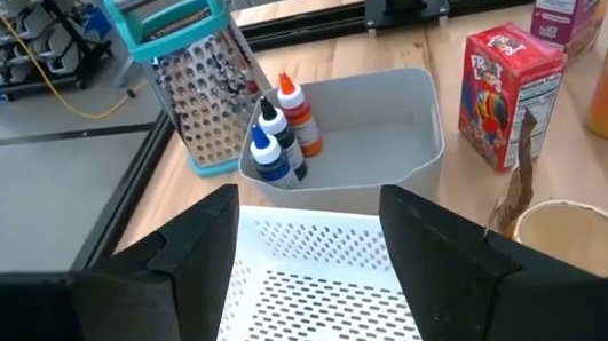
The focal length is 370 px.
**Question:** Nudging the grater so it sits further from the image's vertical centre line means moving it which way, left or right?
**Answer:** Left

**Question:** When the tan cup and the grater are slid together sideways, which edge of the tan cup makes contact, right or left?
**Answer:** Left

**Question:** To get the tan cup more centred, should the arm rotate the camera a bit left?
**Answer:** No

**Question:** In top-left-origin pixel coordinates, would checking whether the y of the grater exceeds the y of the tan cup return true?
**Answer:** No

